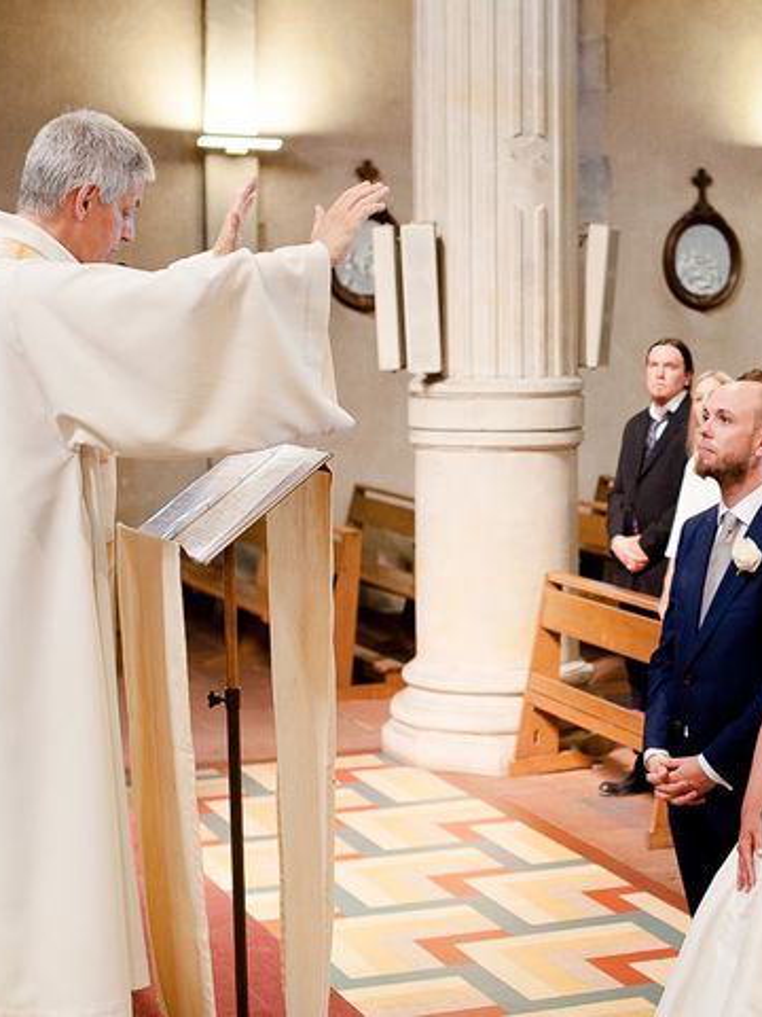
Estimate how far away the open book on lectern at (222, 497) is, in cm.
419.1
